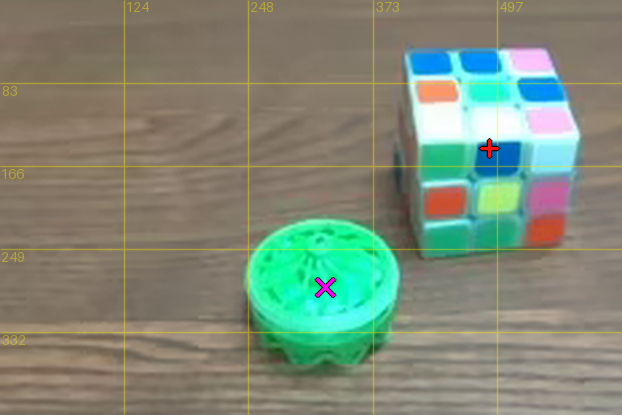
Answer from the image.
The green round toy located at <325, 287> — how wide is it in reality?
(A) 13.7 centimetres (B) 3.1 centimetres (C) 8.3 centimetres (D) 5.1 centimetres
(D) 5.1 centimetres
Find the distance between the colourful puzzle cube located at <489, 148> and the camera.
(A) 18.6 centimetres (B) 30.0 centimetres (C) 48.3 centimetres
(B) 30.0 centimetres
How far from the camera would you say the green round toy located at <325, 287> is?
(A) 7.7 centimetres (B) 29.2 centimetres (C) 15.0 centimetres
(B) 29.2 centimetres
